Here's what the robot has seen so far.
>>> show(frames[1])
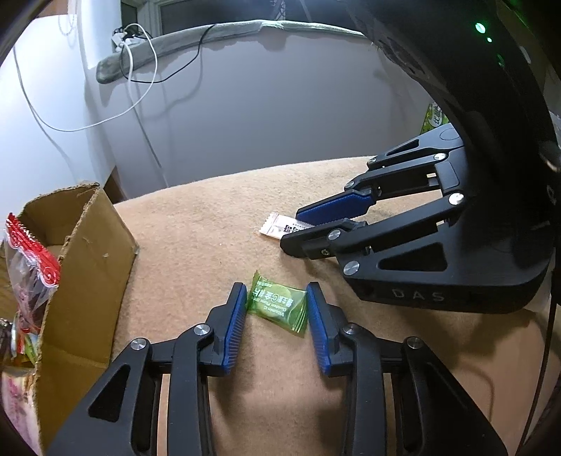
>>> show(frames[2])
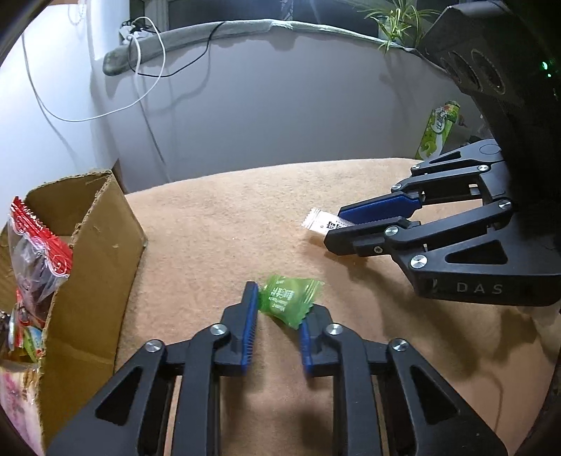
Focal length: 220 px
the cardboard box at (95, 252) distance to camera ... 8.2 cm.
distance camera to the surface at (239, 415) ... 7.9 cm.
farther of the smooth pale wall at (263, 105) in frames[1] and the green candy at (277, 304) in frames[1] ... The smooth pale wall.
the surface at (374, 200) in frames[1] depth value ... 12.0 cm.
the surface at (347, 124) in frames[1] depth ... 59.9 cm.
